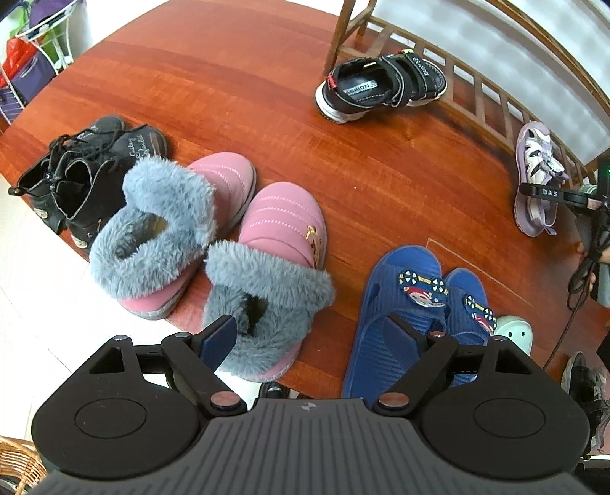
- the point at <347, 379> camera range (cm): 24.5
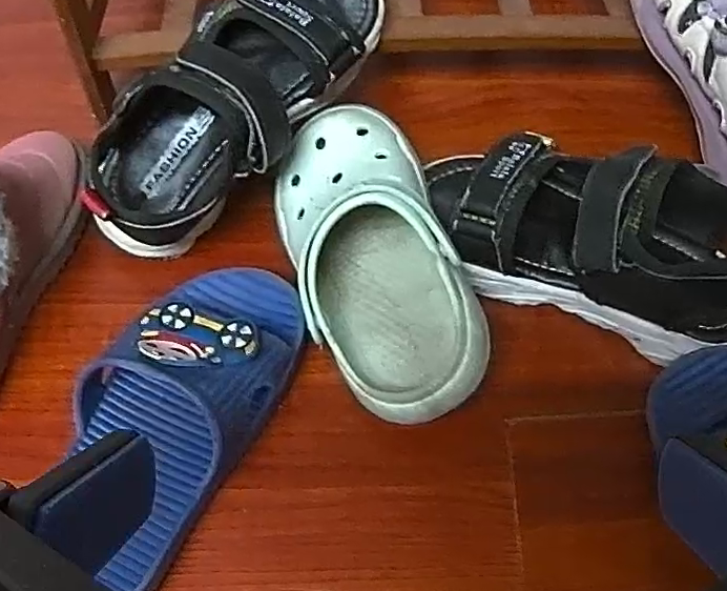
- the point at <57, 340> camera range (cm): 40.3
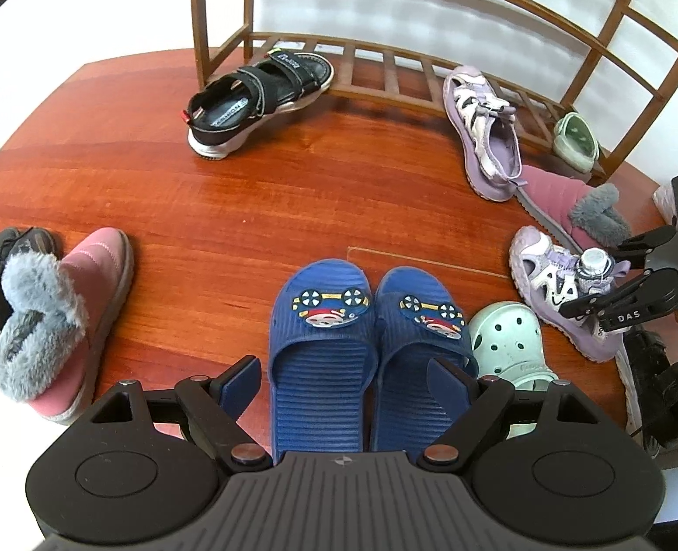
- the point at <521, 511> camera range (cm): 3.9
